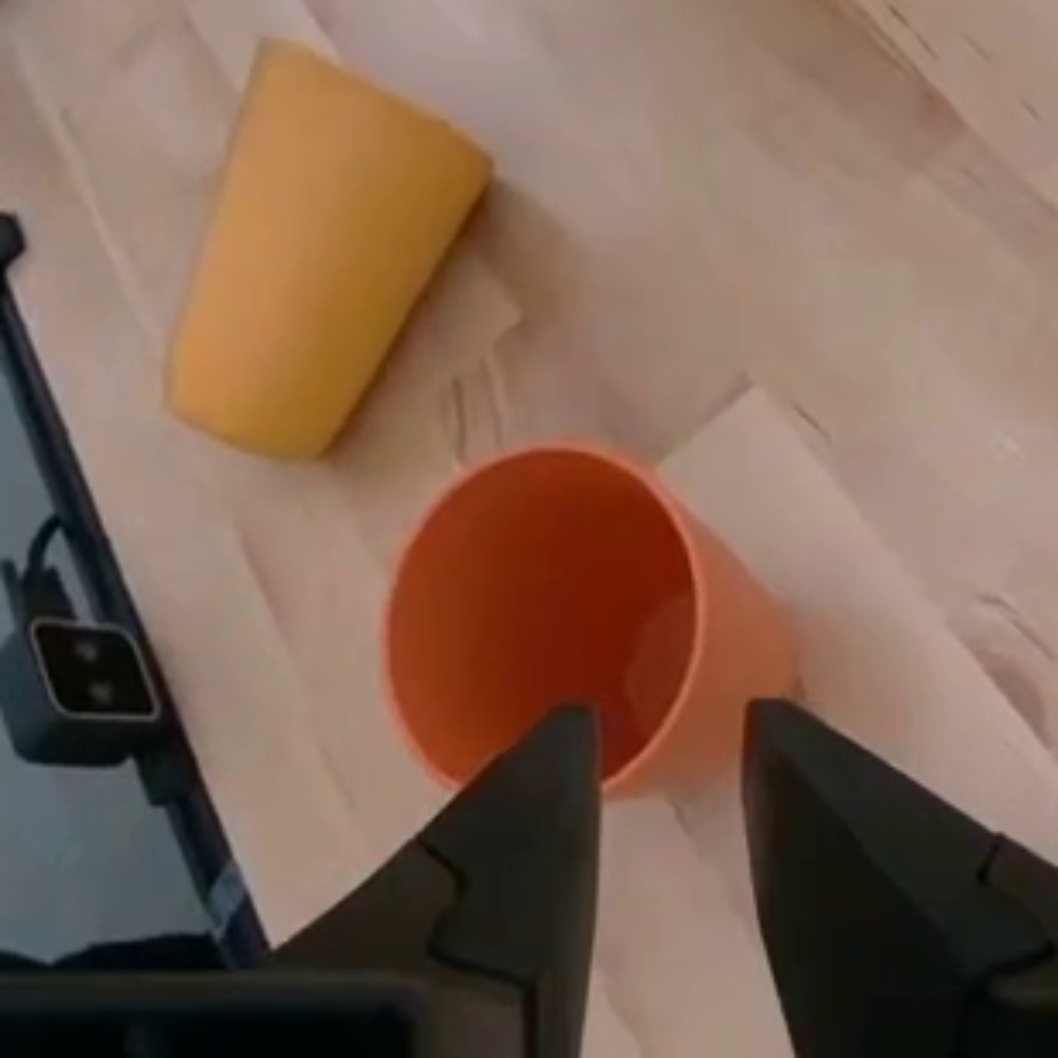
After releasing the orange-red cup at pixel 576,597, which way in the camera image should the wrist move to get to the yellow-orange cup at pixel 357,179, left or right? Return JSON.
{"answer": "left"}
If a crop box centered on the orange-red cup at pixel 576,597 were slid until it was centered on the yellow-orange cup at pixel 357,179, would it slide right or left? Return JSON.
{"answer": "left"}
